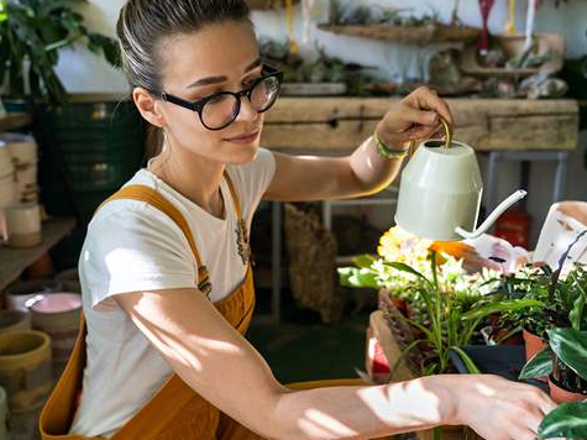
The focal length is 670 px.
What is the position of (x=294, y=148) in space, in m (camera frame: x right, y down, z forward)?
(0.01, -0.33, 3.12)

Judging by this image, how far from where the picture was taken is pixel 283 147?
3058mm

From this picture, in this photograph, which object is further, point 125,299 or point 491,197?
point 491,197

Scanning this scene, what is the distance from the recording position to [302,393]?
0.87 meters

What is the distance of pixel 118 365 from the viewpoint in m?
1.16

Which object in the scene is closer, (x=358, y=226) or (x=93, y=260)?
(x=93, y=260)

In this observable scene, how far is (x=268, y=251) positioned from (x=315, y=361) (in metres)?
0.84

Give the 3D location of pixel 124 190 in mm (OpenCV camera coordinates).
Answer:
(-292, -50, 1155)

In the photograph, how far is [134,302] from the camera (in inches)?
40.3

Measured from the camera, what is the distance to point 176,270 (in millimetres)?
1028

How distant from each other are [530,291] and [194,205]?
595mm

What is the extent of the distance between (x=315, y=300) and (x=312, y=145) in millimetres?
735

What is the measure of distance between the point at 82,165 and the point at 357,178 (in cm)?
183

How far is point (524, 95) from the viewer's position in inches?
128

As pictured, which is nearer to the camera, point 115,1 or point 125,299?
point 125,299

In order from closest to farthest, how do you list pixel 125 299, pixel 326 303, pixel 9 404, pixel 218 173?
1. pixel 125 299
2. pixel 218 173
3. pixel 9 404
4. pixel 326 303

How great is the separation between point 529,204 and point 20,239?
108 inches

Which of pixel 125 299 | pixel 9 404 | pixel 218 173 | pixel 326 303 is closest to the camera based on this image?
pixel 125 299

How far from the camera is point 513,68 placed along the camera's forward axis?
337 centimetres

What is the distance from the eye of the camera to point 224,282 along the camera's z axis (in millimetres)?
1295

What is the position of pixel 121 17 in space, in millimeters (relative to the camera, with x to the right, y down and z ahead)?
(-312, -367, 1219)

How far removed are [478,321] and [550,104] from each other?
230 centimetres

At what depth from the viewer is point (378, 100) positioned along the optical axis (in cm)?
307
